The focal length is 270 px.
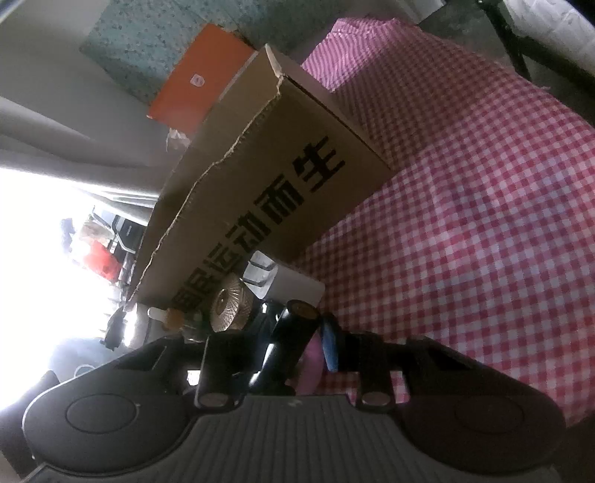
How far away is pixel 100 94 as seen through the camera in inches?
43.20

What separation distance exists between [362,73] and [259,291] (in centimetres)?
28.1

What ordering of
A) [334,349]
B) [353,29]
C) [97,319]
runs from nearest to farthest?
[334,349] → [353,29] → [97,319]

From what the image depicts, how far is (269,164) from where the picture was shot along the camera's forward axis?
0.175m

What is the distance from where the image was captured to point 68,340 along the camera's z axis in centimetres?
147.2

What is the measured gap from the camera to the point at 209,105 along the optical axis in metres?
0.904

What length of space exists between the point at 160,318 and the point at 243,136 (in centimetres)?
17.8

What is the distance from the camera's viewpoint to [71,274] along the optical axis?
1.718 m

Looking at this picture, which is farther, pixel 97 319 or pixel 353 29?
pixel 97 319

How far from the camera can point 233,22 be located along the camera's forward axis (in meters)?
1.105

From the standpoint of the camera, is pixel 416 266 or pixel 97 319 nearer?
pixel 416 266

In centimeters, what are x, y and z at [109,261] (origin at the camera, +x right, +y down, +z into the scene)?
(-128.8, 6.7, 161.5)

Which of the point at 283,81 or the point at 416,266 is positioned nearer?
the point at 283,81

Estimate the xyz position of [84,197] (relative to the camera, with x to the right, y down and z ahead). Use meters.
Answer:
(-1.102, -0.286, 1.119)

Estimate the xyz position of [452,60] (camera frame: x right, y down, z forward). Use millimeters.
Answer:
(139, -171, 173)

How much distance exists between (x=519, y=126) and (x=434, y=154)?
67 millimetres

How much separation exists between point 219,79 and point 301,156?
914 mm

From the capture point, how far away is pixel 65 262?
1.699 m

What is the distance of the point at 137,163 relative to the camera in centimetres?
116.6

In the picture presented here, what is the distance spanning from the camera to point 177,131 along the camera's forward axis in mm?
943

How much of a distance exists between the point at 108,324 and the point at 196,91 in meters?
1.446

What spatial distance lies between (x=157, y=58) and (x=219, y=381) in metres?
1.800

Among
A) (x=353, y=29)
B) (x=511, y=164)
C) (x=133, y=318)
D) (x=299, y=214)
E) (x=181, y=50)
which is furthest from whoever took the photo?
(x=181, y=50)
